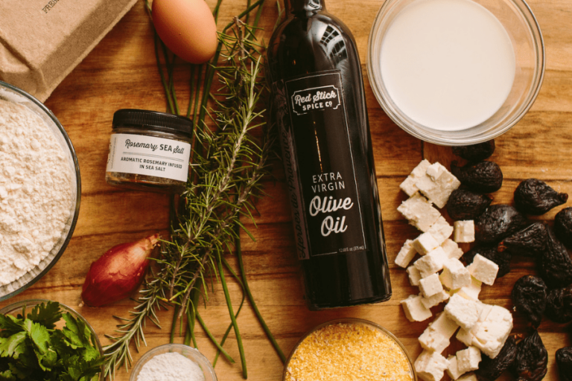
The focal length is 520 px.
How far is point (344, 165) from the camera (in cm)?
34.7
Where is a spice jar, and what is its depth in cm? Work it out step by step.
Location: (149, 151)
Endpoints: (109, 143), (188, 158)
Size in pixels = sqrt((188 - 109)^2 + (158 - 143)^2) = 80 px
Real size ≈ 5.4 cm
Distance = focal length * real size / size in pixels = 520 * 5.4 / 80 = 35.1 cm
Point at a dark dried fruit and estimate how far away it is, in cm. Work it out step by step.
Location: (537, 197)
Endpoints: (515, 195), (567, 199)
Size in pixels = sqrt((567 - 515)^2 + (199 - 195)^2) = 52 px
Real size ≈ 4.0 cm
Distance = focal length * real size / size in pixels = 520 * 4.0 / 52 = 40.0 cm
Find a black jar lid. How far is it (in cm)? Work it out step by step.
Location: (153, 121)
Endpoints: (113, 116), (192, 126)
Size in pixels = sqrt((192 - 113)^2 + (126 - 116)^2) = 80 px
Real size ≈ 5.4 cm
Distance = focal length * real size / size in pixels = 520 * 5.4 / 80 = 35.1 cm
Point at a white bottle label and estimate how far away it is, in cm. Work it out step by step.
Location: (149, 156)
Endpoints: (109, 151), (188, 161)
Size in pixels = sqrt((188 - 109)^2 + (161 - 151)^2) = 80 px
Real size ≈ 5.3 cm
Distance = focal length * real size / size in pixels = 520 * 5.3 / 80 = 34.5 cm
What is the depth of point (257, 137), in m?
0.394
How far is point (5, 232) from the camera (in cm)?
34.5
